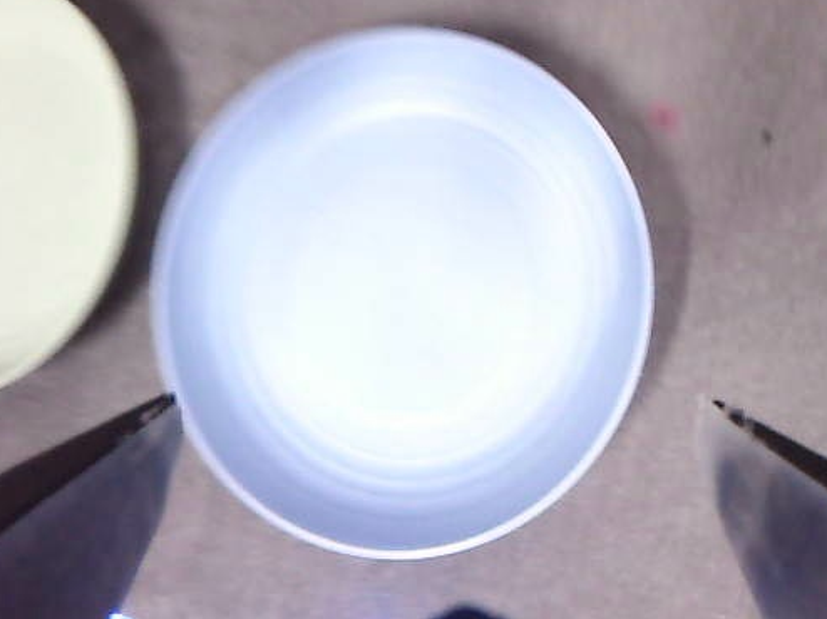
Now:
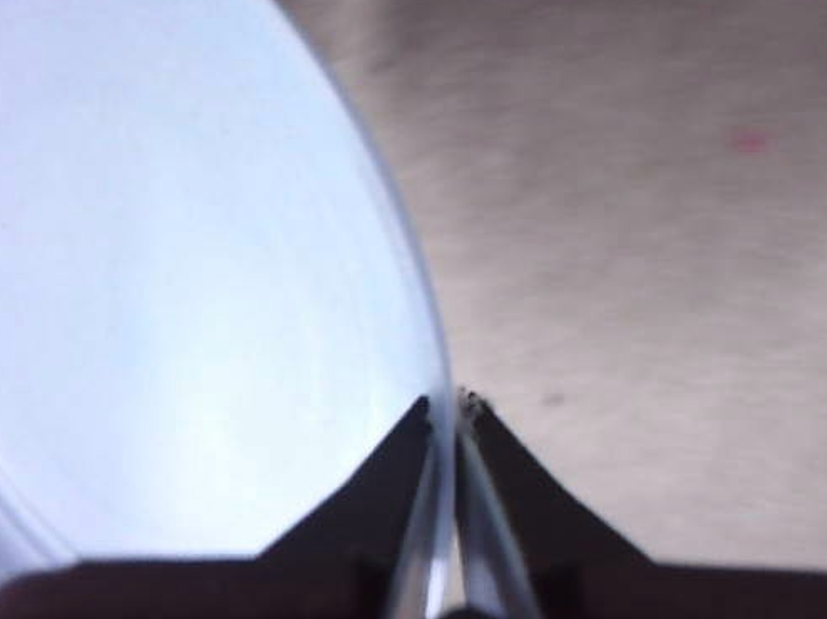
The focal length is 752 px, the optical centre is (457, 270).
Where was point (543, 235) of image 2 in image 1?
hidden
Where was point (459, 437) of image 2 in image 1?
on the gripper
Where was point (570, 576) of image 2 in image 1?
on the gripper
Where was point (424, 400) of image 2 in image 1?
on the gripper
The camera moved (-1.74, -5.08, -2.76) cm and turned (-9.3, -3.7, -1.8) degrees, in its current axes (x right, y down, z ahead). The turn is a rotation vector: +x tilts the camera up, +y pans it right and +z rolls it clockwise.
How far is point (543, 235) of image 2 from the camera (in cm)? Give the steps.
Match in image 1: hidden, so can't triangulate
Depth by eye ≈ 32.4 cm
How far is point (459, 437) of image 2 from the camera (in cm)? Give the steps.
Match in image 1: it moves with the camera, so can't triangulate
Depth by eye ≈ 11.4 cm
